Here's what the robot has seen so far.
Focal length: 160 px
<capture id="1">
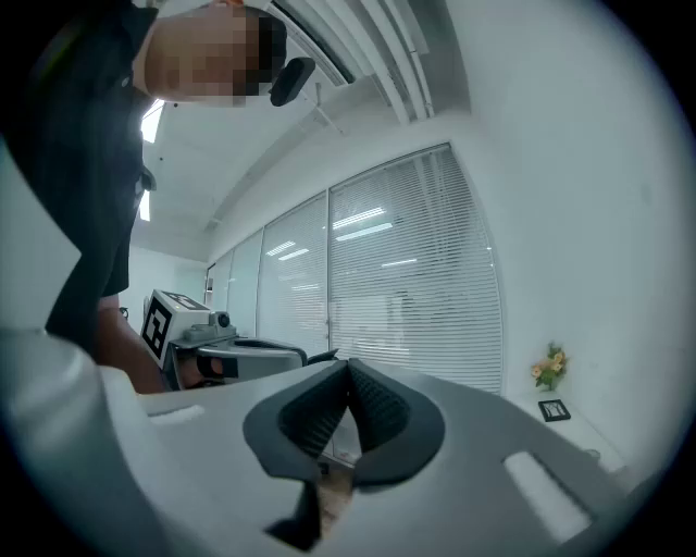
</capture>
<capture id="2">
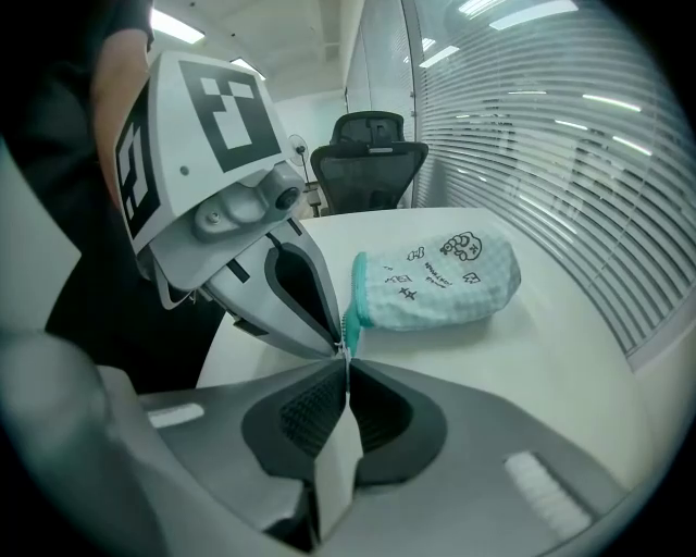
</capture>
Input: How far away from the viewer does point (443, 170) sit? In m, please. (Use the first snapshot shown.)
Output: 0.95 meters
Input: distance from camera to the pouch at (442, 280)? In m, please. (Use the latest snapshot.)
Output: 0.16 meters
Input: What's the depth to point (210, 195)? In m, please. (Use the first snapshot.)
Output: 2.52 meters
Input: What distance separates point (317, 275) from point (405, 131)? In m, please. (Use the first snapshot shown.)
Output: 1.52 meters
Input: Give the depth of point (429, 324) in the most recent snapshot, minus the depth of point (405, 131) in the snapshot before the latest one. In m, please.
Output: -0.99 meters
